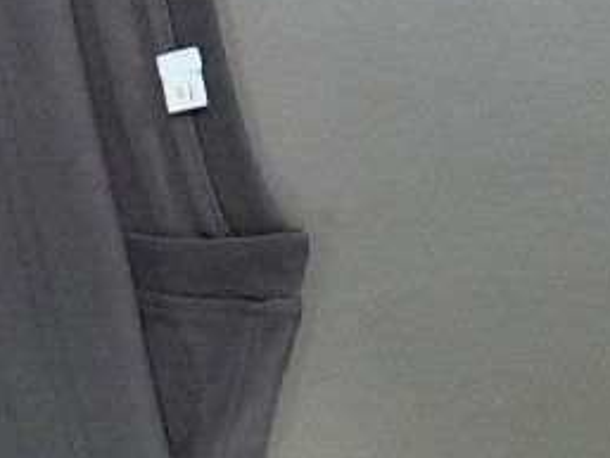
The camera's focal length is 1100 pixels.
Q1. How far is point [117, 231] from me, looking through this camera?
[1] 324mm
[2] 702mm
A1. [1] 324mm

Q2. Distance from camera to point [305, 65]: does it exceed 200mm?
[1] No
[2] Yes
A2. [2] Yes

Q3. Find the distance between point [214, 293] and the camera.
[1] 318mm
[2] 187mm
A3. [1] 318mm

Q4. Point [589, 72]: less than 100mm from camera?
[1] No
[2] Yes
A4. [1] No

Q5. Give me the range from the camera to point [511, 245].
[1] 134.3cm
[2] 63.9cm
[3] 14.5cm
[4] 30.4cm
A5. [4] 30.4cm

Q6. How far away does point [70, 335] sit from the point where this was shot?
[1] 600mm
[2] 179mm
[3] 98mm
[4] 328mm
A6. [4] 328mm

